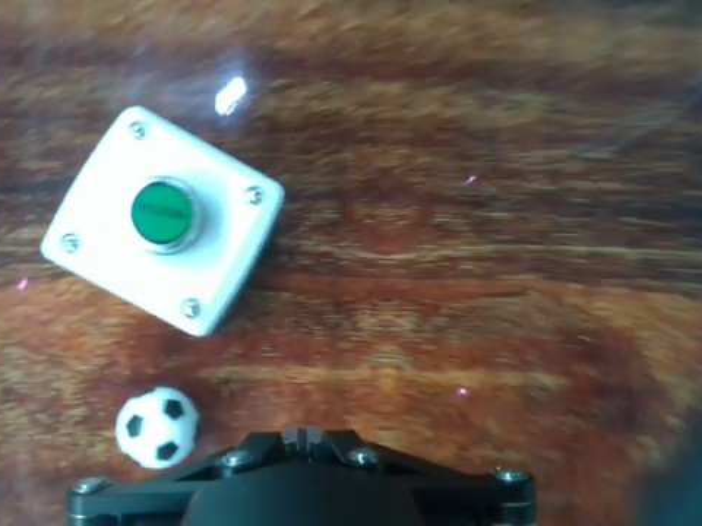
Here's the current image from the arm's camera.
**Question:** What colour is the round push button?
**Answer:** Green

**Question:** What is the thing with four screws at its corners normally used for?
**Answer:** Pressing to switch or trigger something

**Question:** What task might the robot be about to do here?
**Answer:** Possibly pressing the button or picking up the ball

**Question:** Is the camera closer to the button box at (163,219) than to the soccer ball at (157,427)? True or false?
**Answer:** true

